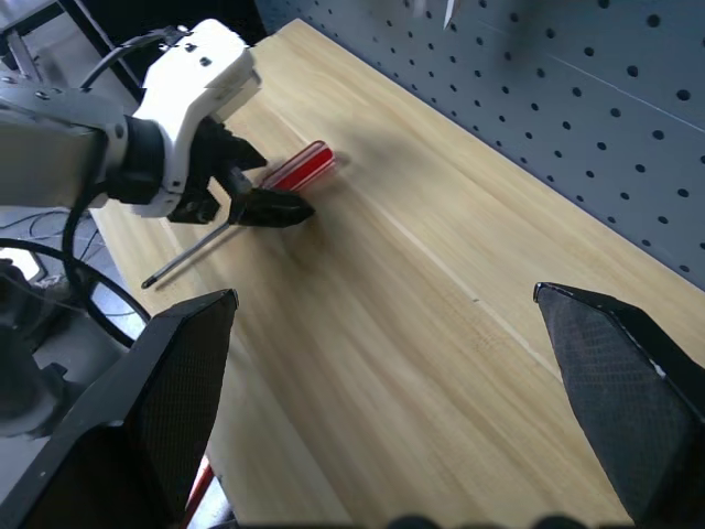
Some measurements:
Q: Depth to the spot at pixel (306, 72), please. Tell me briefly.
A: I'd say 44.5 centimetres.
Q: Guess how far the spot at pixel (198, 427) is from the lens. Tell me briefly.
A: I'd say 8.0 centimetres.
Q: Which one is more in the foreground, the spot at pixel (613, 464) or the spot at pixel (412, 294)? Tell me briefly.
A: The spot at pixel (613, 464) is in front.
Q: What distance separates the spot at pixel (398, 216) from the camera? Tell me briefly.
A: 32.9 centimetres from the camera.
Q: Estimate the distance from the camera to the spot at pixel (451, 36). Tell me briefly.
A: The depth is 30.2 centimetres.
